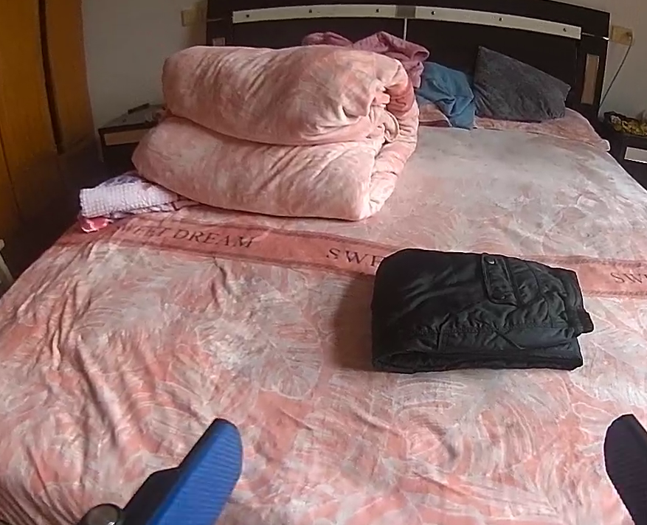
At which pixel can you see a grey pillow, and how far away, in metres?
[516, 94], 1.712 metres

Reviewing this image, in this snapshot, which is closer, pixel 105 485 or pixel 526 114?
pixel 105 485

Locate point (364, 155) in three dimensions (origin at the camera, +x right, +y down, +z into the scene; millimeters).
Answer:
(94, -260, 1080)

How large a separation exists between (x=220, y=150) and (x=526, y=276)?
764 millimetres

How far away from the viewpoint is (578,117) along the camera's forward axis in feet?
5.626

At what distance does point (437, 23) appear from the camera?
1.860 meters

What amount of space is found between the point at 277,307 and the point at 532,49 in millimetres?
1814

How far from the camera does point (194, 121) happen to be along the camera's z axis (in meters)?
1.121

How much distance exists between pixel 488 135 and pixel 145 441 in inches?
61.19

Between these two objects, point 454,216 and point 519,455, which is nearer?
point 519,455

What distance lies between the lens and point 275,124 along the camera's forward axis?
1.002 m

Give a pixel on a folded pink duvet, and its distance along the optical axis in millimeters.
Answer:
(284, 131), 1005 millimeters

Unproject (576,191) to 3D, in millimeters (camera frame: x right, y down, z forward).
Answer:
(726, -220, 1165)

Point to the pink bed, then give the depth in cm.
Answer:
(144, 349), 71.1 cm

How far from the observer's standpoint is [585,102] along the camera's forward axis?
1.860 m

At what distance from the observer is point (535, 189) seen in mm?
1179

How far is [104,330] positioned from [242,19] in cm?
181.9

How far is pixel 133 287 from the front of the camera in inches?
34.09

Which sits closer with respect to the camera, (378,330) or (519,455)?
(519,455)

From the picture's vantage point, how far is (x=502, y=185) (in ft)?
3.913
